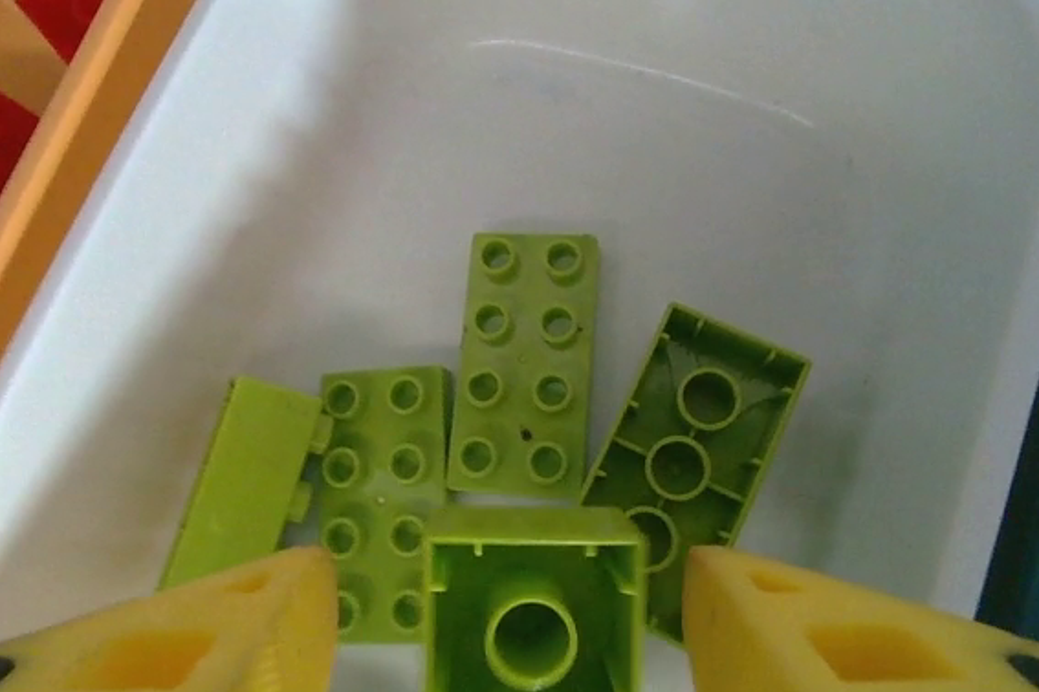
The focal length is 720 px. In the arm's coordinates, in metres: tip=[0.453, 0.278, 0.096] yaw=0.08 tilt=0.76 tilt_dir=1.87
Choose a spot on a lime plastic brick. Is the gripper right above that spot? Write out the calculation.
Lime plastic brick: pixel (686, 454)
Where the gripper would land: (573, 556)
Gap right in the picture: about 0.026 m
Gap up in the picture: about 0.021 m
Picture right, in the arm's axes = (cos(yaw), sin(yaw)) = (cos(0.08), sin(0.08)) = (0.997, 0.080)
Picture up, in the arm's axes = (-sin(yaw), cos(yaw)) = (-0.080, 0.997)
Move = gap right * picture right + gap up * picture up = 0.026 * (0.997, 0.080) + 0.021 * (-0.080, 0.997) = (0.024, 0.023) m
Goal = tip + move = (0.453, 0.278) + (0.024, 0.023) = (0.477, 0.301) m
Length of the move = sqrt(0.024^2 + 0.023^2) = 0.033 m
Lined up (within 0.02 m)? 0.033 >= 0.02, so no
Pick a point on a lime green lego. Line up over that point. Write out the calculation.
Lime green lego: pixel (251, 491)
Where the gripper would land: (573, 556)
Gap right in the picture: about -0.065 m
Gap up in the picture: about 0.013 m
Picture right, in the arm's axes = (cos(yaw), sin(yaw)) = (cos(0.08), sin(0.08)) = (0.997, 0.080)
Picture up, in the arm's axes = (-sin(yaw), cos(yaw)) = (-0.080, 0.997)
Move = gap right * picture right + gap up * picture up = -0.065 * (0.997, 0.080) + 0.013 * (-0.080, 0.997) = (-0.066, 0.008) m
Goal = tip + move = (0.453, 0.278) + (-0.066, 0.008) = (0.387, 0.286) m
Length of the move = sqrt((-0.066)^2 + 0.008^2) = 0.066 m
Lined up before the move (within 0.02 m)? 0.066 >= 0.02, so no
